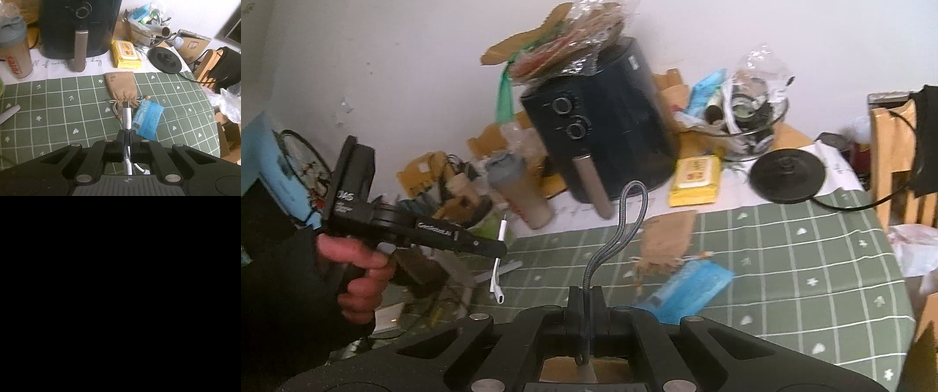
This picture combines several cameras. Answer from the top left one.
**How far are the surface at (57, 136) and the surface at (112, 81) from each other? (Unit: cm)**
22.6

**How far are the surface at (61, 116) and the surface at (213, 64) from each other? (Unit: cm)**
64.7

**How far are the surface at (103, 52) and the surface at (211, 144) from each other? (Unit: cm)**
51.1

